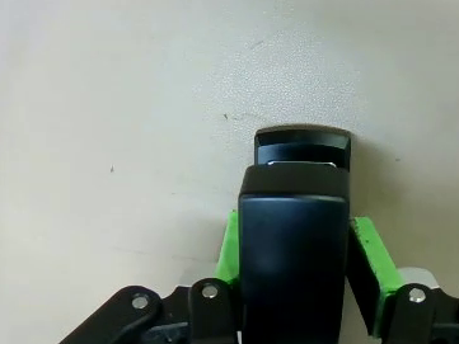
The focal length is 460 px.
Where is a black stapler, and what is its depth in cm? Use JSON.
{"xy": [298, 207], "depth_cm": 10.3}
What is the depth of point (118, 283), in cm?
19.4
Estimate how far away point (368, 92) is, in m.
0.155
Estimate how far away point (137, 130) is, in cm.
18.2
